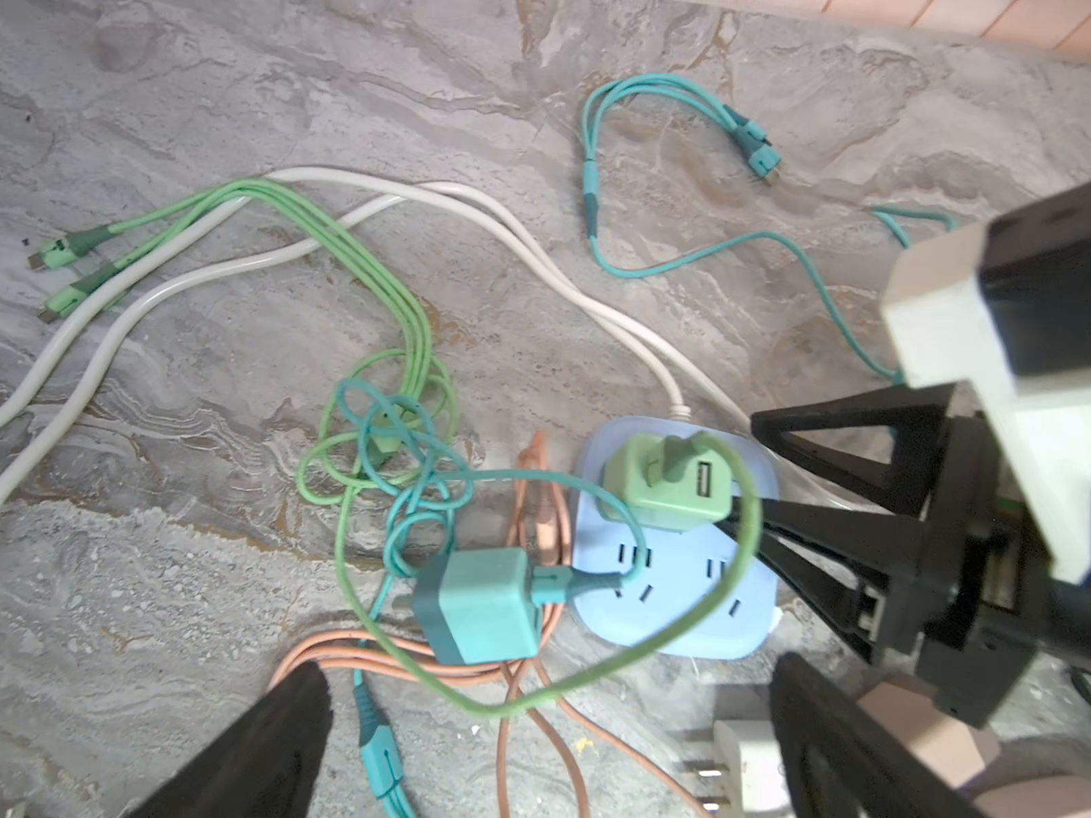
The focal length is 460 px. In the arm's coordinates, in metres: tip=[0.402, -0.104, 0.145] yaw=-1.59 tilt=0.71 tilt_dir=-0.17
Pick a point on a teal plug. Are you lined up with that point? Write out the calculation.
Teal plug: pixel (479, 609)
Where the gripper would land, going straight down: (516, 617)
Gap right in the image: about -0.014 m
Gap up in the image: about 0.003 m
Image right, in the arm's axes = (cos(yaw), sin(yaw)) = (cos(-1.59), sin(-1.59)) = (-0.019, -1.000)
Image up, in the arm's axes = (-sin(yaw), cos(yaw)) = (1.000, -0.019)
Move = gap right * image right + gap up * image up = -0.014 * (-0.019, -1.000) + 0.003 * (1.000, -0.019) = (0.003, 0.014) m
New position = tip + move = (0.402, -0.104) + (0.003, 0.014) = (0.405, -0.090) m
Length of the move = sqrt(0.003^2 + 0.014^2) = 0.014 m
Lined up (within 0.02 m)? 0.014 < 0.02, so yes
